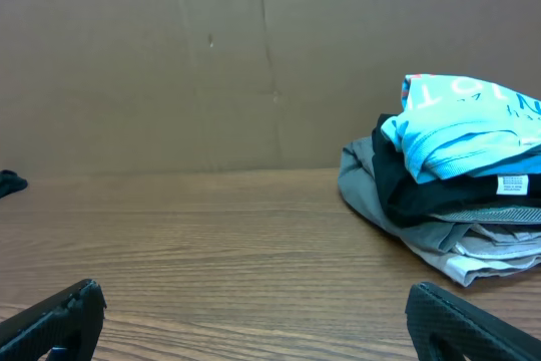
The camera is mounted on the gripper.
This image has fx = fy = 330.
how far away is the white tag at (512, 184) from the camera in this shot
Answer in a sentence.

The white tag at (512, 184) sits 298mm from the camera.

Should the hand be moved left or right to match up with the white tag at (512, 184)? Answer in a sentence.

To center on the white tag at (512, 184), the arm must translate right.

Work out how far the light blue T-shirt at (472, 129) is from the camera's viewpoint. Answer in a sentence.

The scene depth at the light blue T-shirt is 320mm.

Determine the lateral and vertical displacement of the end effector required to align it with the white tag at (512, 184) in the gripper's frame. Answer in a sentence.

Aligning the claw with the white tag at (512, 184) in the gripper frame takes 238mm right and 57mm down.

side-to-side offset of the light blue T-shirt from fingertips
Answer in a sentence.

Relative to the jaws, the side-to-side position of the light blue T-shirt is 215mm right.

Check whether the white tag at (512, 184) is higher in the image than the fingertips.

Yes.

